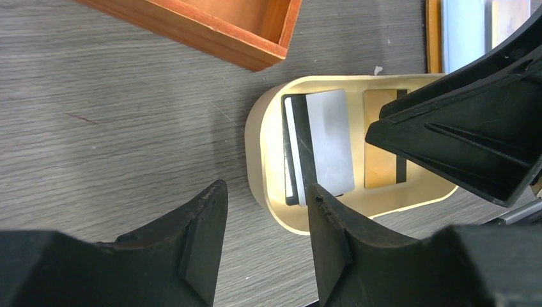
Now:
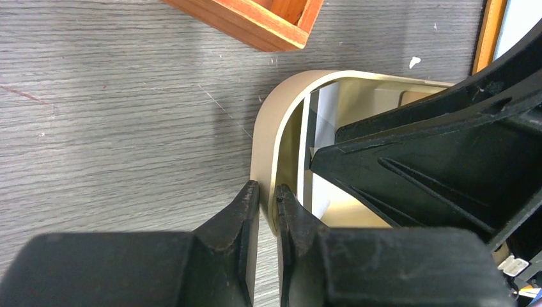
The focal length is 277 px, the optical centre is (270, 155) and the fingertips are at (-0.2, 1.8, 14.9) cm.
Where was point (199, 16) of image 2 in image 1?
[206, 49]
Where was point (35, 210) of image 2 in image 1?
[87, 211]
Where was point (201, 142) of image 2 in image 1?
[214, 147]
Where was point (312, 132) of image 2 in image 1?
[304, 128]
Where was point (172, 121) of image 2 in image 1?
[190, 131]
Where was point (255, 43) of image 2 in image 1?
[249, 63]
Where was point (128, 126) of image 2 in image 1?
[157, 137]
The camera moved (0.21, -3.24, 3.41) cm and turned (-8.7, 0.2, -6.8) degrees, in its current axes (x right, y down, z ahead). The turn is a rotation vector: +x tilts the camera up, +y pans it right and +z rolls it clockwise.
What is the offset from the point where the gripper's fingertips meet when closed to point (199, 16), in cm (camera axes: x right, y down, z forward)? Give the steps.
Match in image 1: (206, 49)
Lens distortion: small
Corrected for the turn = (206, 49) rotated by (8.7, -0.2, 6.8) degrees = (217, -10)
Parallax in y = -10 - 16 = -26 px
Pixels from centre = -10 - 155 = -165 px
Depth = (focal length · move down - pixels from centre · move ahead) / parallax = (277 · (-3.24) - (-165) · 3.41) / (-26) = (-897.48 - (-562.65)) / (-26) = -334.83 / (-26) = 12.9 cm
Right of the camera = (x - centre x) · depth / focal length = (199 - 270) · 12.9 / 277 = -3.3 cm
Down from the camera = (y - centre y) · depth / focal length = (16 - 155) · 12.9 / 277 = -6.5 cm
From the fingertips = (right, down, depth) - fingertips = (-3.3, -6.5, 12.9) - (-0.2, 1.8, 14.9) = (-3.1, -8.3, -2.0) cm
Between the fingers? no
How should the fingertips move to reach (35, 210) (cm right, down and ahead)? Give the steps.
Match in image 1: (87, 211)
Lens distortion: small
Corrected for the turn = (87, 211) rotated by (8.7, -0.2, 6.8) degrees = (85, 147)
Parallax in y = 147 - 210 = -63 px
Pixels from centre = 147 - 155 = -8 px
Depth = (focal length · move down - pixels from centre · move ahead) / parallax = (277 · (-3.24) - (-8) · 3.41) / (-63) = (-897.48 - (-27.28)) / (-63) = -870.2 / (-63) = 13.8 cm
Right of the camera ≈ -11.9 cm
Down from the camera ≈ 2.8 cm
From the fingertips = (right, down, depth) - fingertips = (-11.9, 2.8, 13.8) - (-0.2, 1.8, 14.9) = (-11.7, 1.0, -1.1) cm
Between the fingers? no
